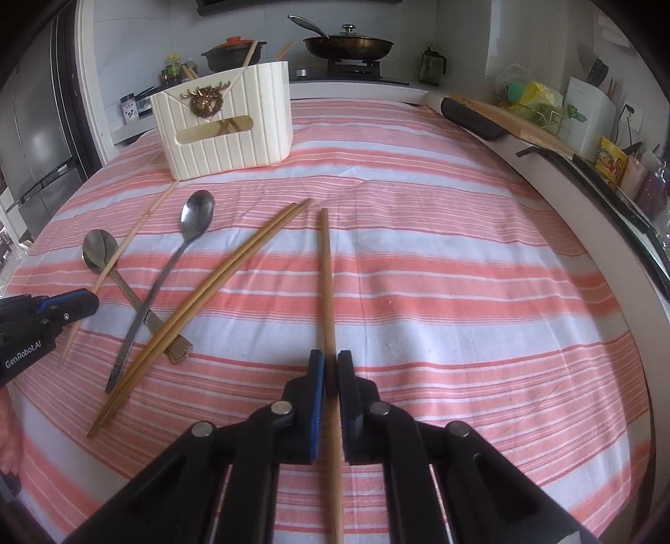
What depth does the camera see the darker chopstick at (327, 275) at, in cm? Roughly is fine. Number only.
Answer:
16
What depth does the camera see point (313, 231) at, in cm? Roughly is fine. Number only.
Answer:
19
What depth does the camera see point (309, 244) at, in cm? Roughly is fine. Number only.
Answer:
18
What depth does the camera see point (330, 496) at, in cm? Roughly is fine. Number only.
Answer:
8
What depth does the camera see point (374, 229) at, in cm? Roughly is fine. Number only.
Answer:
19
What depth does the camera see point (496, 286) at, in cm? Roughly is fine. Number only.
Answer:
16
